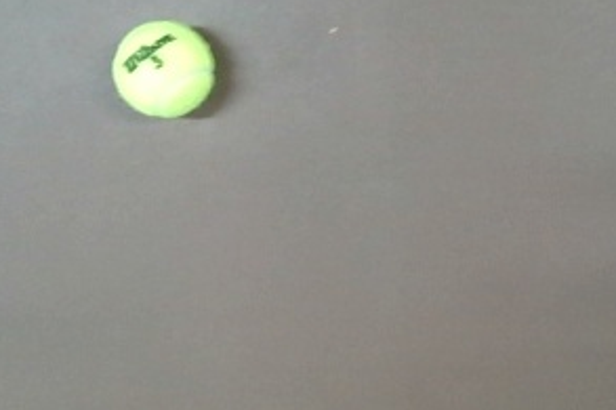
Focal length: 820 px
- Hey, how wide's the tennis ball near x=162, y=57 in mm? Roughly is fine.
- about 69 millimeters
